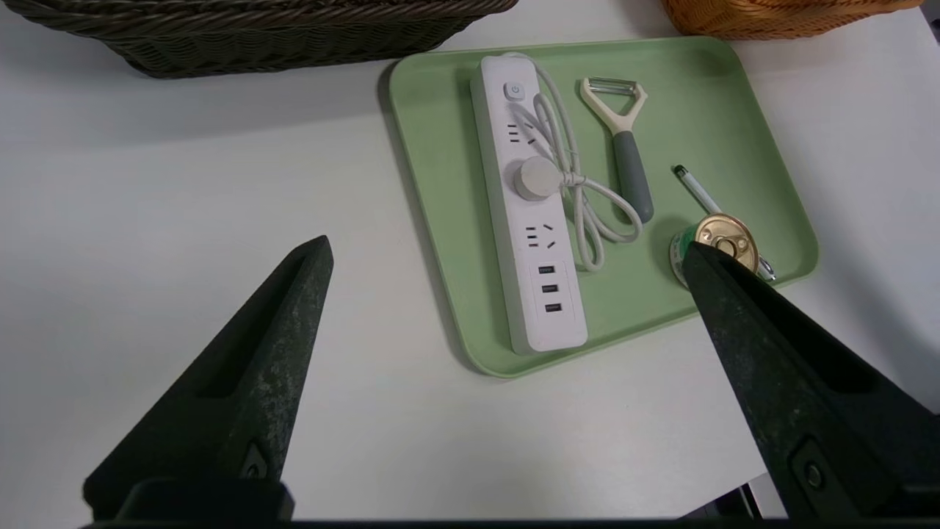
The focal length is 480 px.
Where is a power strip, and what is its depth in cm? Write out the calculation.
Location: (530, 226)
Edge pixels: (503, 56), (551, 350)
Apparent span = sqrt((551 - 503)^2 + (350 - 56)^2) = 298 px
Real span: about 23.6 cm
Distance from the camera = focal length * real span / apparent span = 480 * 23.6 / 298 = 38.0 cm
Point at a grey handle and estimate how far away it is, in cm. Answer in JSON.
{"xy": [634, 186], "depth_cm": 40.3}
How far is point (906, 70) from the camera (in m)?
0.61
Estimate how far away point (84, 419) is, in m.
0.27
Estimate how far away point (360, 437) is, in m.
0.31
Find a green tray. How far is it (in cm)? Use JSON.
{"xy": [700, 129], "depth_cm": 46.9}
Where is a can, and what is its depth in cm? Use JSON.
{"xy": [720, 232], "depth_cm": 39.6}
